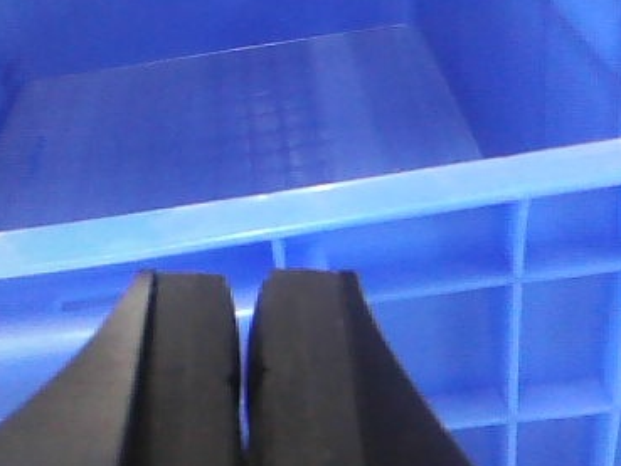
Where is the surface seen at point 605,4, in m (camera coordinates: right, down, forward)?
(0.090, -0.071, 0.263)

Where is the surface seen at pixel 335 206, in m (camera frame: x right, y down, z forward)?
(0.005, -0.006, 0.181)

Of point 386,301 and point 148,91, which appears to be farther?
point 148,91

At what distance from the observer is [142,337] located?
0.323 feet

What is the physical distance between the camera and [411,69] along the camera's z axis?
1.747 feet

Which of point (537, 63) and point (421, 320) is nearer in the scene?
point (421, 320)

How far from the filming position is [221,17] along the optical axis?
574mm

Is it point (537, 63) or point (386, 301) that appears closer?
point (386, 301)

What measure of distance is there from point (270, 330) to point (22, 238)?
9.6 cm

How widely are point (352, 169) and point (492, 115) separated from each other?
3.20 inches

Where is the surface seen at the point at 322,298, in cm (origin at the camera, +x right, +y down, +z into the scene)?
(0.1, 0.9, 11.2)

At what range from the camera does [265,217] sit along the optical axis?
0.180m

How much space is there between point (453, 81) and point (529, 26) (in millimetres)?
157

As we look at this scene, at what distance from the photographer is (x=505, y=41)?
37.0 centimetres

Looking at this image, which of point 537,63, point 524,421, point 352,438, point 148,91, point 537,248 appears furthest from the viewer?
point 148,91

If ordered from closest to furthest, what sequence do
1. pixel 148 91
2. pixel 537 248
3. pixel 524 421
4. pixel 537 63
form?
1. pixel 537 248
2. pixel 524 421
3. pixel 537 63
4. pixel 148 91

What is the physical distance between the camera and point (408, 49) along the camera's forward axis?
553mm

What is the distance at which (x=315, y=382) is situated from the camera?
95 mm

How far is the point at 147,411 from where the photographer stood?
0.090 meters

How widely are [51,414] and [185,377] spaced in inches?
0.72

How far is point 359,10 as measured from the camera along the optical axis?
0.577m

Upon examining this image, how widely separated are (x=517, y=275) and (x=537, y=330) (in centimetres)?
2.4
